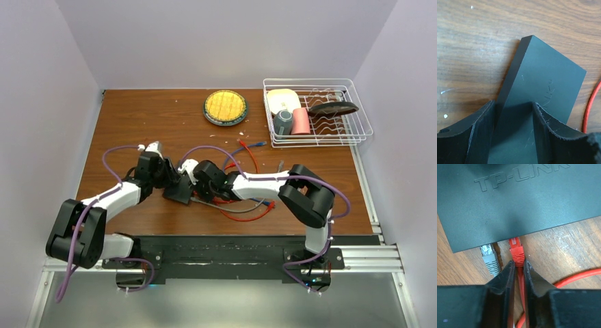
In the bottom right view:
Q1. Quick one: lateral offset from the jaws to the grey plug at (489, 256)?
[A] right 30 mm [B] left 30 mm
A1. [B] left 30 mm

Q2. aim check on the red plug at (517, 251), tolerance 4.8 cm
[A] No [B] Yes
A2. [B] Yes

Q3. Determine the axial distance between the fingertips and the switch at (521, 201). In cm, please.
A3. 2.1 cm.

